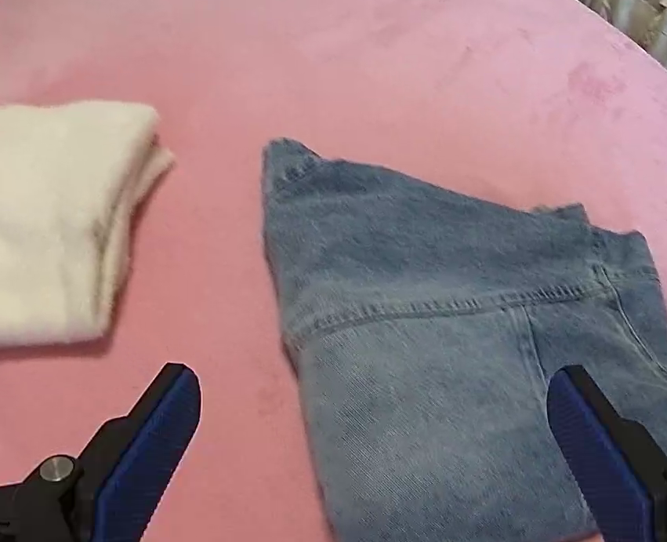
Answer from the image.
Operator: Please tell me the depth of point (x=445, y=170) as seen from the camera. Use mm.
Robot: Approximately 448 millimetres.
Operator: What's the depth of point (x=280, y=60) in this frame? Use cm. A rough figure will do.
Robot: It's about 59 centimetres away.
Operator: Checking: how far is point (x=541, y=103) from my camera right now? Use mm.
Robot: I'd say 520 millimetres.
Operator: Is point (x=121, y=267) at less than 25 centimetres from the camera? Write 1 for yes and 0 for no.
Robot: 0
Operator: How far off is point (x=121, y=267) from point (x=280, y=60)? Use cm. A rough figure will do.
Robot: ~37 centimetres
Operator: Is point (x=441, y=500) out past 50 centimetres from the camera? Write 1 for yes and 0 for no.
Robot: 0
